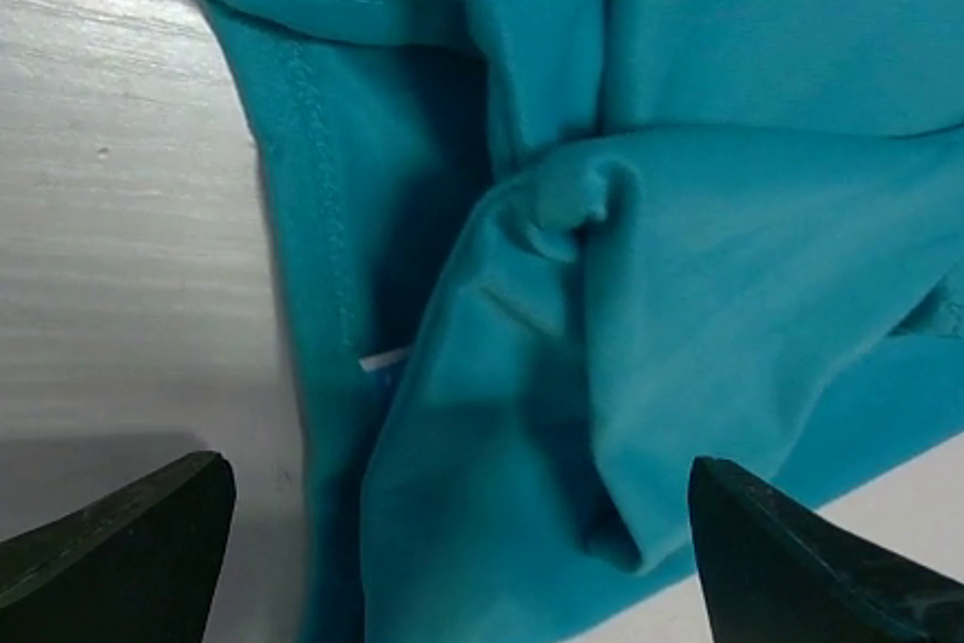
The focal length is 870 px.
end effector approach offset of the teal soft fabric t-shirt at pixel [777, 155]: 2.3in
the teal soft fabric t-shirt at pixel [777, 155] L/R of the gripper: Right
